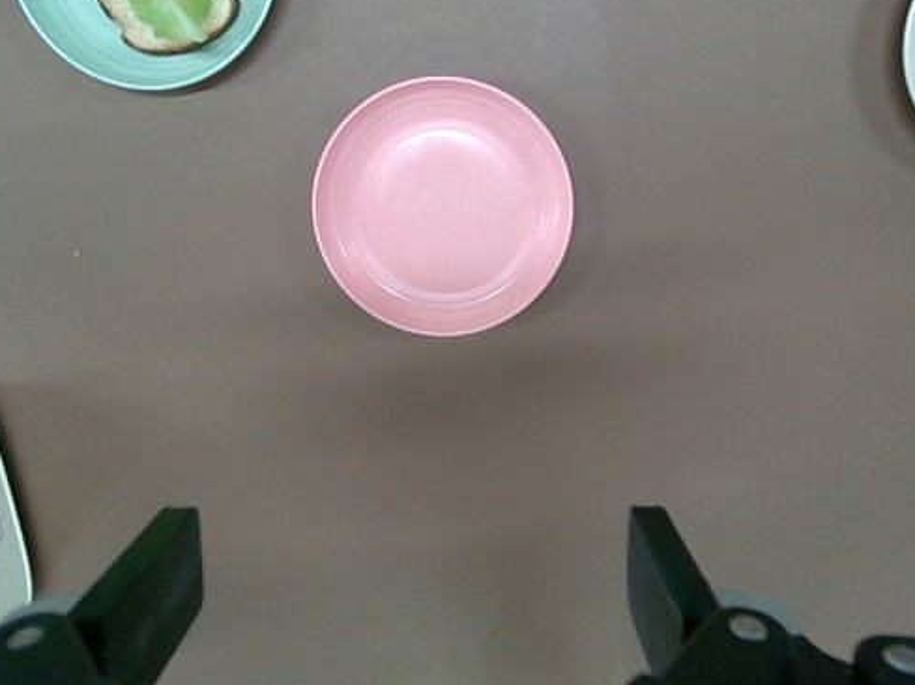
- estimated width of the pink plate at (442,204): 19.6 cm
